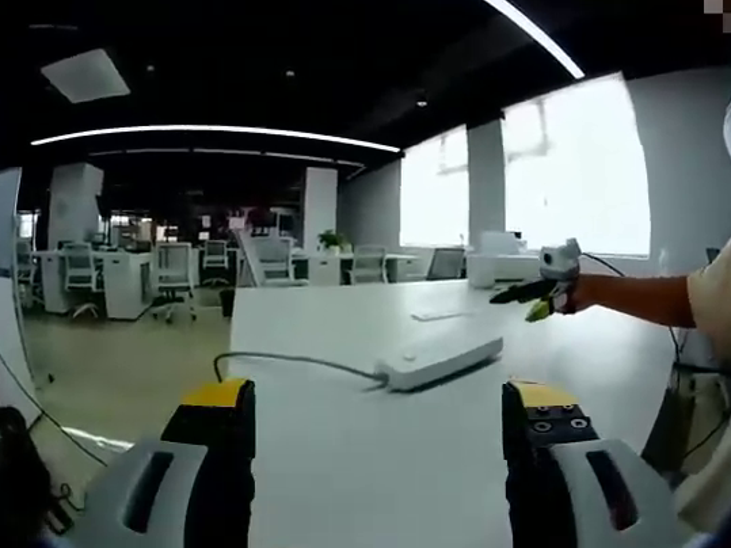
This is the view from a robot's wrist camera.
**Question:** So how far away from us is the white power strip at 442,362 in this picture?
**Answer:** 362 millimetres

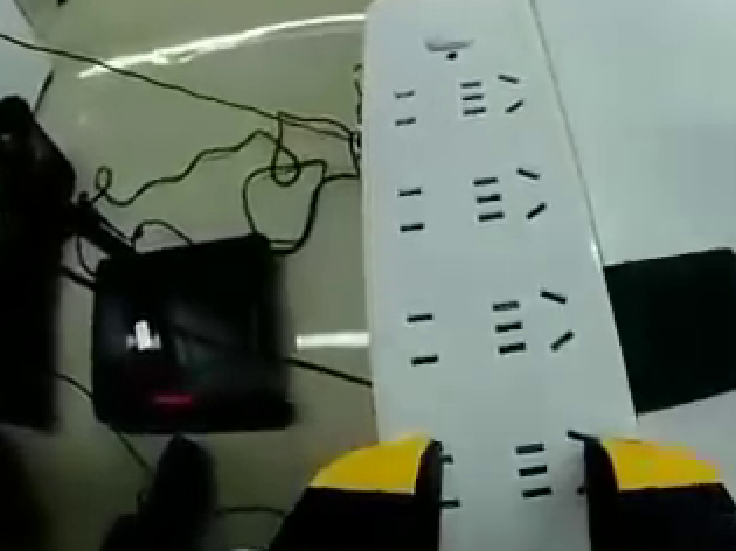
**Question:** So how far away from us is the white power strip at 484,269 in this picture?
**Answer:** 142 millimetres

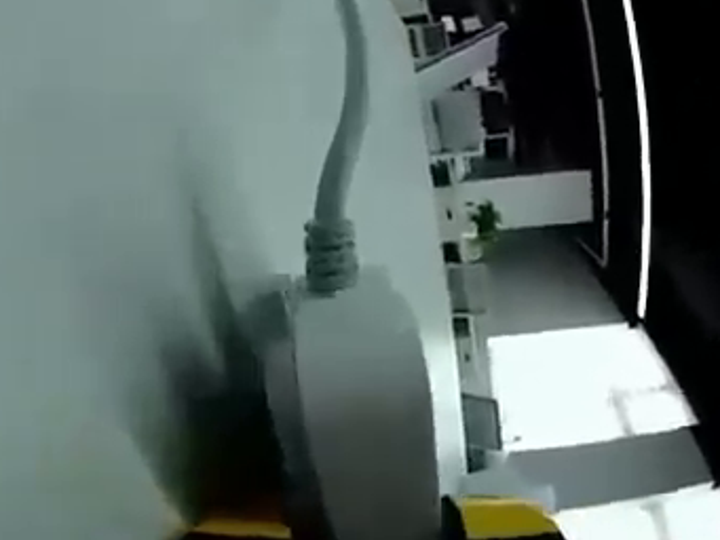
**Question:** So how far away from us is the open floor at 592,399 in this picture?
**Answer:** 3430 millimetres

